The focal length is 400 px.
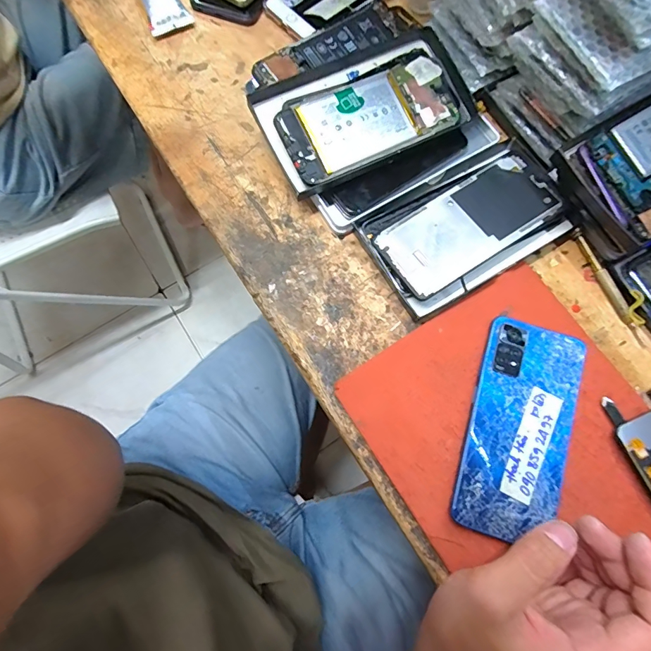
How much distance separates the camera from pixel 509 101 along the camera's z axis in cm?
36.9

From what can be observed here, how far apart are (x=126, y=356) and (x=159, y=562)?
0.820 m

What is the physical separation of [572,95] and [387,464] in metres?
0.315

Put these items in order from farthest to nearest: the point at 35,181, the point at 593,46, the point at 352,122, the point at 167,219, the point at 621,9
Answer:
the point at 167,219, the point at 35,181, the point at 352,122, the point at 593,46, the point at 621,9

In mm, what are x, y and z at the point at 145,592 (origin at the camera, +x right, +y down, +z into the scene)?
(-139, 205, 306)

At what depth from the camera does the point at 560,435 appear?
0.301 m

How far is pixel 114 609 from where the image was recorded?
0.283 meters

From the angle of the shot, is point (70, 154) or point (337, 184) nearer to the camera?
point (337, 184)

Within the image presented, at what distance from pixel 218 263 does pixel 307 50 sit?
779 mm

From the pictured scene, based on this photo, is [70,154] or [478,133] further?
[70,154]

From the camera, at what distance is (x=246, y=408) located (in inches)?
19.68

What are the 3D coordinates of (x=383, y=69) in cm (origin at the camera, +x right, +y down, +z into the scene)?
(5.2, -23.1, 35.9)

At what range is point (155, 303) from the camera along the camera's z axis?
975mm

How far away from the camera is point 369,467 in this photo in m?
0.308

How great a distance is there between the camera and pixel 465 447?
0.296 meters

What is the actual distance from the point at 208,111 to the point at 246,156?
65mm

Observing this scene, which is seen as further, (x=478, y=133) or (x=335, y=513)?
(x=335, y=513)

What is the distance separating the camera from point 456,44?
1.246 feet

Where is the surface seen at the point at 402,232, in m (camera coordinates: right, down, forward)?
(0.068, -0.081, 0.348)

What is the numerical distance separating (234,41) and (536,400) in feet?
1.489

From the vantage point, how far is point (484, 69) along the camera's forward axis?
36.7 centimetres

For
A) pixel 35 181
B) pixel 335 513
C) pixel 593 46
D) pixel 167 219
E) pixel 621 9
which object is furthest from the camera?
pixel 167 219

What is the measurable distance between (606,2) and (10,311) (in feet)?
4.095
